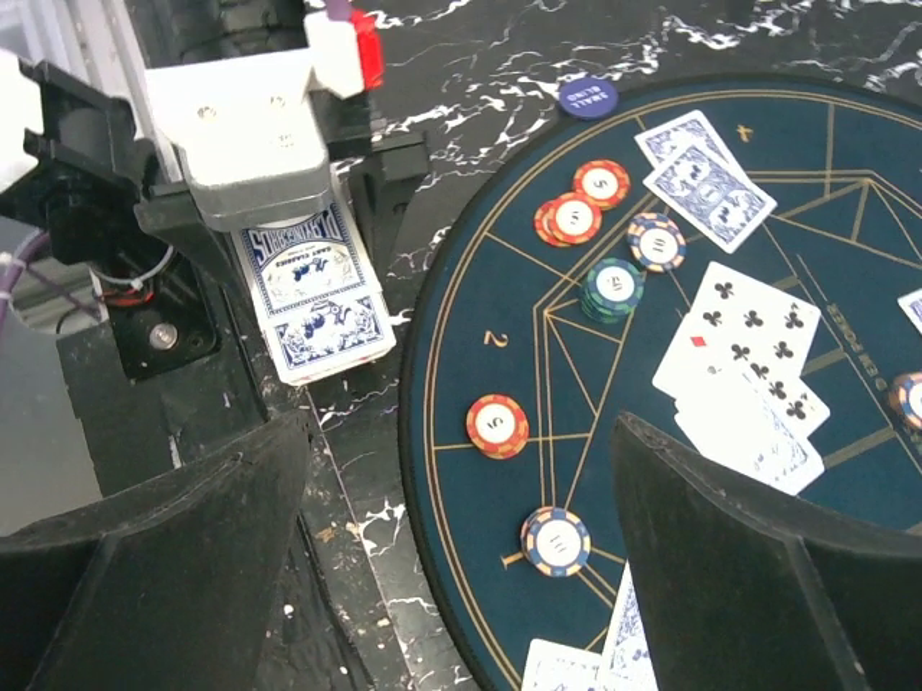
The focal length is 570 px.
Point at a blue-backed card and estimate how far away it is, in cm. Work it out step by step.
Pixel: (712, 195)
Endpoints: (669, 160), (754, 229)
Size in the image = √((754 − 669)² + (229 − 160)²) = 109 px
Physical size ≈ 8.6 cm
Depth = focal length × physical size ÷ size in the image = 570 × 8.6 ÷ 109 = 45.0 cm
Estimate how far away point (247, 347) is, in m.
0.42
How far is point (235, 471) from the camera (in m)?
0.10
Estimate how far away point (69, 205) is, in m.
0.31
